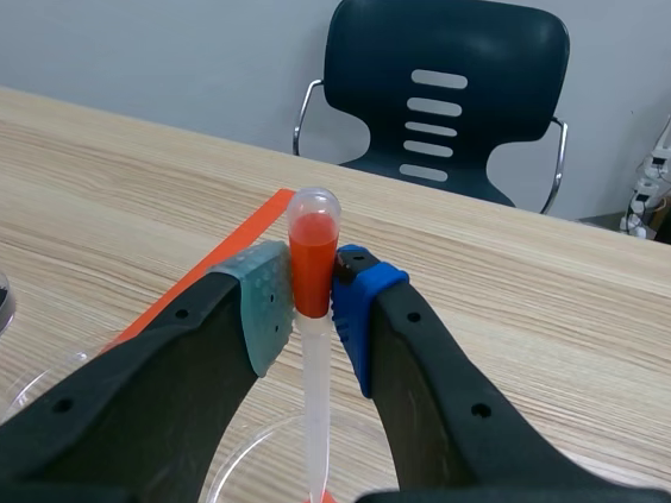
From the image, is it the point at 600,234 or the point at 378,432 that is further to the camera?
the point at 600,234

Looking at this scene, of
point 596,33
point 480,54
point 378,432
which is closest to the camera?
point 378,432

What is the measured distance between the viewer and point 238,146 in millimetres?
467

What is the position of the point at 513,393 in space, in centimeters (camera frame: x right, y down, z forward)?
(9.5, 7.6, 24.4)

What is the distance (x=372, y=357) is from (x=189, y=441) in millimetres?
39

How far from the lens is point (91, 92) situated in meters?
0.976

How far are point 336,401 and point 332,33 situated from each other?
0.810m

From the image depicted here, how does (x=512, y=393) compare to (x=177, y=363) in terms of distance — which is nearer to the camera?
(x=177, y=363)

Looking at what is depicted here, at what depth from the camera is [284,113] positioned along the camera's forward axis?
107.8 centimetres

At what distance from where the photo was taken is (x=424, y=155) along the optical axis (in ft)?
3.333

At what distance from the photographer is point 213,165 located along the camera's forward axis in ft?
1.415

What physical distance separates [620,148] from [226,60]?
1219 millimetres

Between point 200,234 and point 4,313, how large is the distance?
12.7 cm

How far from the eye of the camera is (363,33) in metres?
0.874

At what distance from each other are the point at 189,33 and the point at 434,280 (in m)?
0.845

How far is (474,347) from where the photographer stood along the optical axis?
268 mm

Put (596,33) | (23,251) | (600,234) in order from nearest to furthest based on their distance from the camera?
(23,251) → (600,234) → (596,33)

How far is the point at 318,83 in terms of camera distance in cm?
94.1

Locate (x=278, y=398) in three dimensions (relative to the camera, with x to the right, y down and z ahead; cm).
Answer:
(-2.8, 7.5, 23.7)

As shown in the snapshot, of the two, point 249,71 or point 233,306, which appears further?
point 249,71

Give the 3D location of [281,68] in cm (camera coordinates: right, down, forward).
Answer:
(-11.6, -39.5, 100.8)

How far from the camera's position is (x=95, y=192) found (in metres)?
0.387

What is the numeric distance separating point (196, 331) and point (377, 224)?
29.1cm
